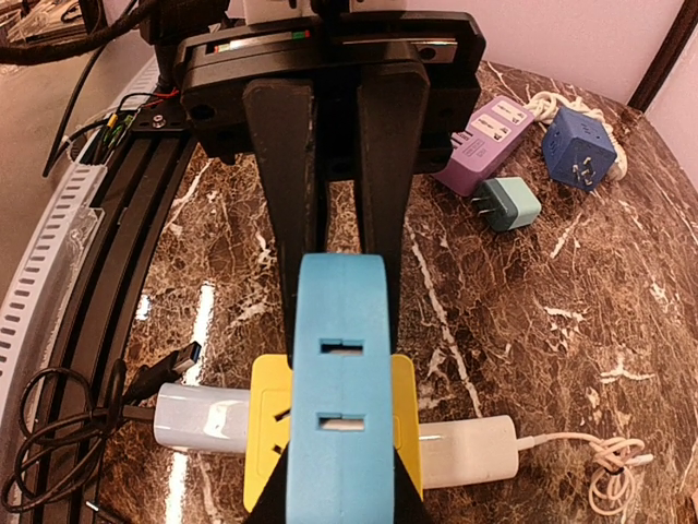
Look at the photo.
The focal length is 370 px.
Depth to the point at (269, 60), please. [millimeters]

94

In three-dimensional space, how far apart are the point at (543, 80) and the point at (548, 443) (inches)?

21

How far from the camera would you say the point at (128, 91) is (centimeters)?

37

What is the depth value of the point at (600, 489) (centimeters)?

18

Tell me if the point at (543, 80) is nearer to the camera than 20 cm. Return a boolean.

False

